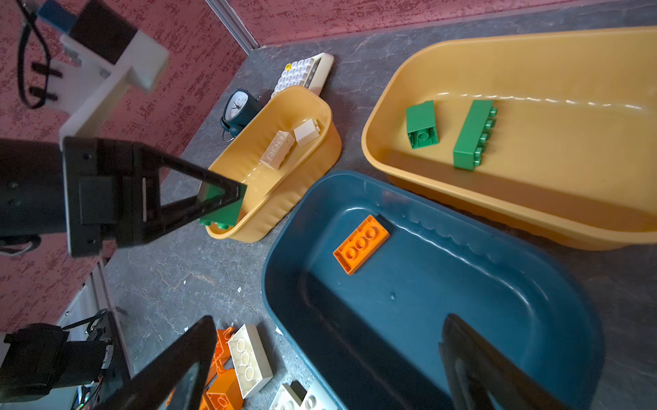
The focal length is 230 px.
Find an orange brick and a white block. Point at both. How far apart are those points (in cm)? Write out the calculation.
Orange brick: at (370, 234), depth ≈ 27.1 cm
White block: at (249, 360), depth ≈ 27.1 cm
Difference in the image plane ≈ 19.9 cm
Depth difference = 27.1 - 27.1 = 0.0 cm
Total distance = √(difference in the image plane² + depth difference²) = √(19.9² + 0.0²) = 19.9 cm
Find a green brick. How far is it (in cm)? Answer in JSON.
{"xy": [480, 120], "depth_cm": 23.8}
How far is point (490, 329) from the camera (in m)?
0.193
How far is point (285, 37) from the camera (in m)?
0.642
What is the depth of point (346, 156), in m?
0.353
